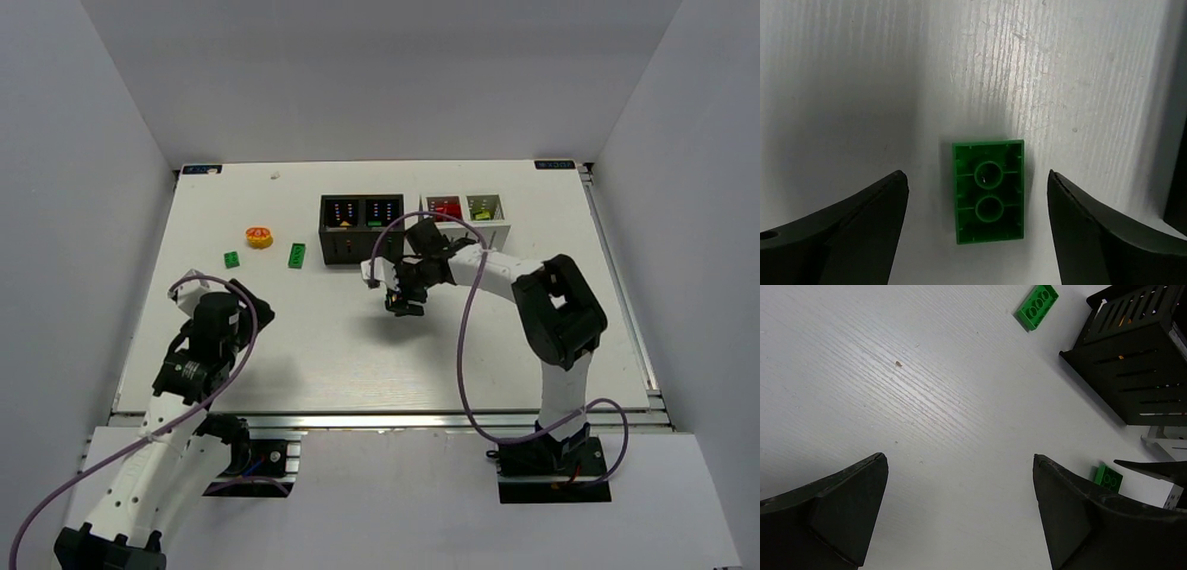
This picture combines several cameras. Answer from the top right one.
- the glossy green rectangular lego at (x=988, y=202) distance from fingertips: 13 millimetres.
